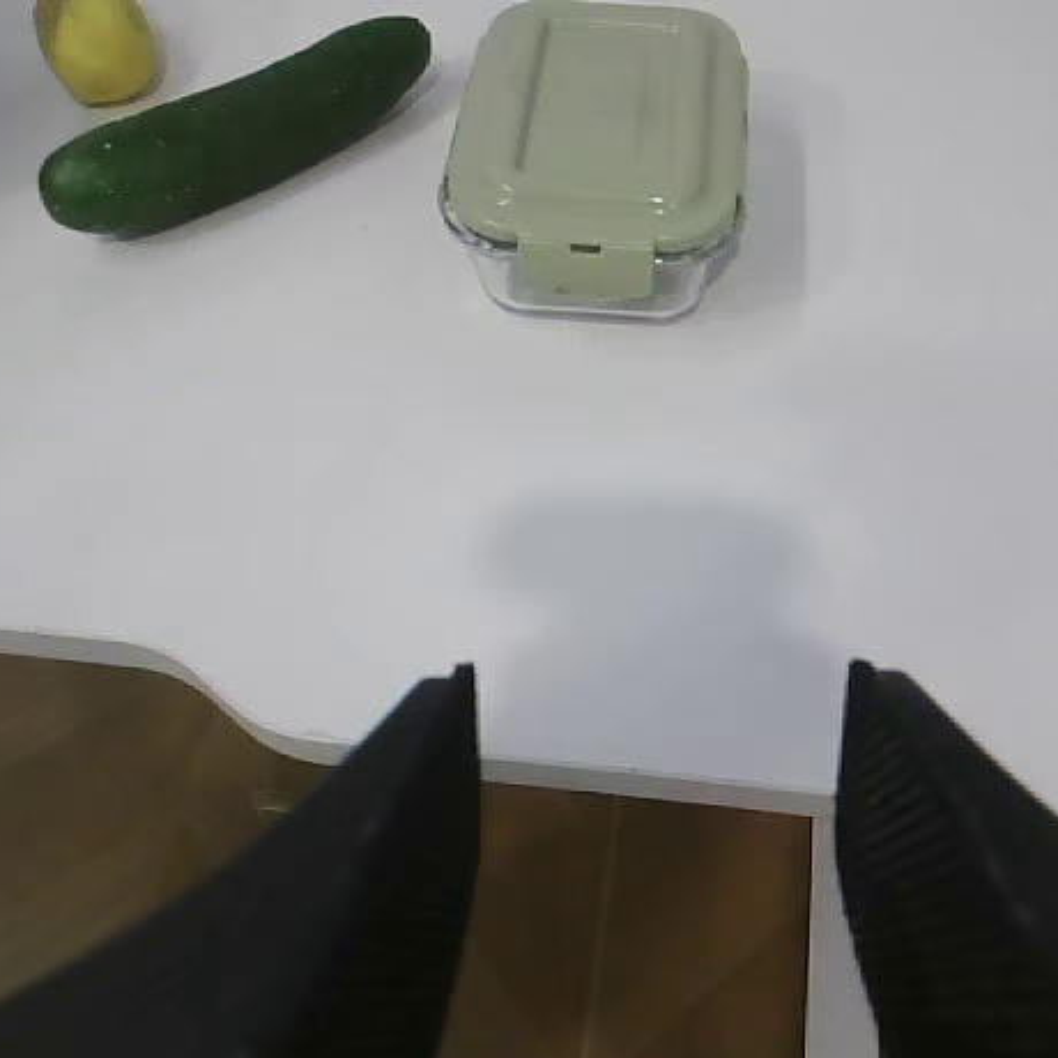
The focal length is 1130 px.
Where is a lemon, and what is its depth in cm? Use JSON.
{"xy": [97, 47], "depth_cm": 46.7}
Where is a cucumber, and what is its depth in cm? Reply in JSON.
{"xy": [233, 125], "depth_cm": 43.5}
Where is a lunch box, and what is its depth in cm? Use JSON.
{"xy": [596, 150], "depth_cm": 39.5}
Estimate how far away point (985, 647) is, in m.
0.346
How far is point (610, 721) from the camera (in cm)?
32.9
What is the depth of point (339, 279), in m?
0.434
